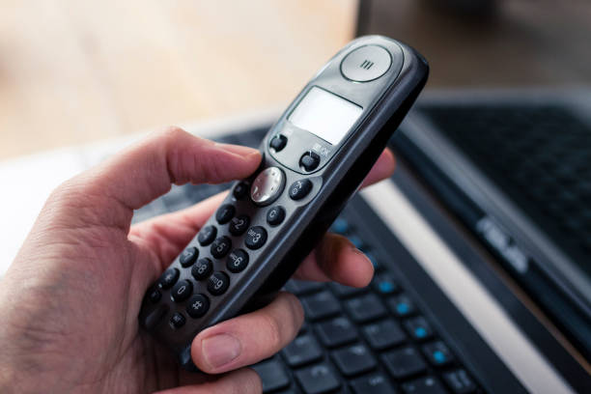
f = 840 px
(1) Report the longest visible dimension of the phone keypad at pixel column 223, row 248. Give it in centimeters.
Solution: 7.6 centimeters
(2) What would a ruler say the black cordless telephone is, lengthwise in centimeters?
Solution: 13.7 centimeters
(3) how far the lcd display screen at pixel column 325, row 115 from the phone keypad at pixel column 223, row 248
Give it in centimeters.
Solution: 6.2 centimeters
(4) Tell me how wide the lcd display screen at pixel column 325, row 115 is. Give it in centimeters.
Solution: 2.3 centimeters
(5) How far does the laptop key at pixel column 353, row 360 extend at its longest in centimeters?
Solution: 1.6 centimeters
(6) How far from the camera would you say the laptop key at pixel column 353, row 360 is in centimeters?
Solution: 31.6 centimeters
